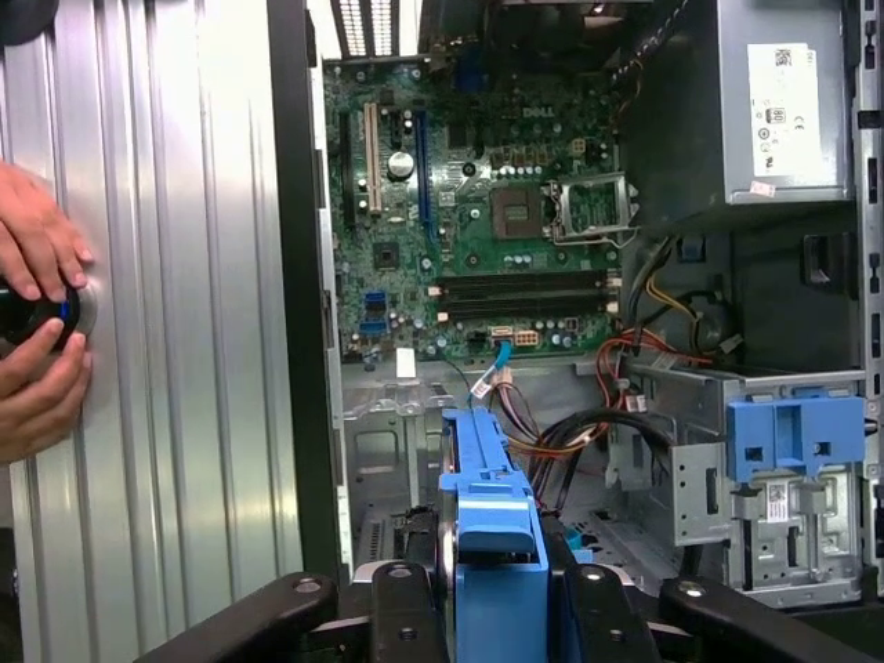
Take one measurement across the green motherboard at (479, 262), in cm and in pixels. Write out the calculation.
Real size ≈ 21.8 cm
Edge pixels: (473, 91), (483, 355)
Apparent size = √((483 − 473)² + (355 − 91)²) = 264 px
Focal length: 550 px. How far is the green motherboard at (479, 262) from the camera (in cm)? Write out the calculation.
Depth = focal length × real size ÷ apparent size = 550 × 21.8 ÷ 264 = 45.4 cm
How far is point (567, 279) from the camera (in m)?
0.455
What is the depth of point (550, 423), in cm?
47.5
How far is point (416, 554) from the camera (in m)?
0.124
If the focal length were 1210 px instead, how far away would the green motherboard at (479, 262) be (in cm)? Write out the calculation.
Depth = focal length × real size ÷ apparent size = 1210 × 21.8 ÷ 264 = 99.9 cm
